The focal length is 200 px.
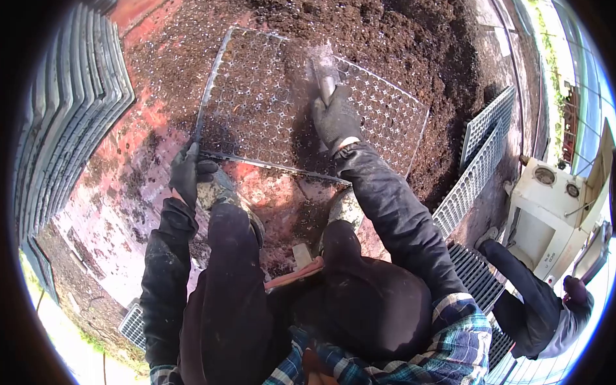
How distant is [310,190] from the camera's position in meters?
0.494

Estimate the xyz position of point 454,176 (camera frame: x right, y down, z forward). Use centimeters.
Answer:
(54.7, -6.3, 60.5)

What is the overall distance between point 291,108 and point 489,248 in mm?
1370

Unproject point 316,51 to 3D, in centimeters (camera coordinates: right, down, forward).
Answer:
(1.4, -28.3, 32.9)

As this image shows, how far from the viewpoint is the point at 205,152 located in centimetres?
35.9

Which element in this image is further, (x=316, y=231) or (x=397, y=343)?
(x=316, y=231)

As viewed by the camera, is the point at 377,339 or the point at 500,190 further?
the point at 500,190

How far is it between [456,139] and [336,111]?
19.56 inches

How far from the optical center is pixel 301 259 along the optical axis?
1.560ft

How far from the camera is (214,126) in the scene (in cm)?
34.0

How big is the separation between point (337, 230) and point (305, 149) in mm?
179

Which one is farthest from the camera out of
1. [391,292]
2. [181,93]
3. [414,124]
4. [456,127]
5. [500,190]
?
[500,190]

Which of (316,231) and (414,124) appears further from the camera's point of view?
(316,231)

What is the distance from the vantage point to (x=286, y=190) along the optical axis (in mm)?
479

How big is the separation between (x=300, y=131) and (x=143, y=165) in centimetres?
39.3

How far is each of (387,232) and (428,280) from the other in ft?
0.357

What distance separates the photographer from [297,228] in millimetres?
528

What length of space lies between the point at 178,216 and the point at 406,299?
13.90 inches

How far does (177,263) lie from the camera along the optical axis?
0.258 metres

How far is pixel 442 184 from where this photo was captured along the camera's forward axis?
1.974 feet

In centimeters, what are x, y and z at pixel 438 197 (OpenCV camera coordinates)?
(47.2, 1.8, 61.4)

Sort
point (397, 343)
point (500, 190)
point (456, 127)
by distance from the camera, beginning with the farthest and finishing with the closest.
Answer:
1. point (500, 190)
2. point (456, 127)
3. point (397, 343)

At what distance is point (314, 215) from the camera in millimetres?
522
